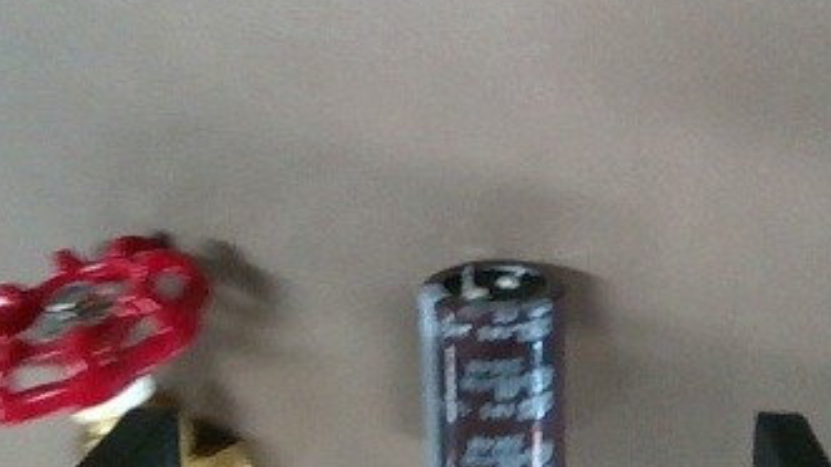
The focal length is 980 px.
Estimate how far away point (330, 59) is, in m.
0.215
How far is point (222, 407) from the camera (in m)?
0.234
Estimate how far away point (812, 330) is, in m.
0.207
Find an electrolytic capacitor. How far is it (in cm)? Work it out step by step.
Location: (493, 392)
Edge pixels: (424, 393), (562, 391)
Span in pixels = sqrt((562 - 424)**2 + (393 - 391)**2) = 138 px
Real span ~ 2.8 cm
Distance from the camera = focal length * real span / span in pixels = 980 * 2.8 / 138 = 19.9 cm
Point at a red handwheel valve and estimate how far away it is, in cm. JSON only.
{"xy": [94, 350], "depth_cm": 19.0}
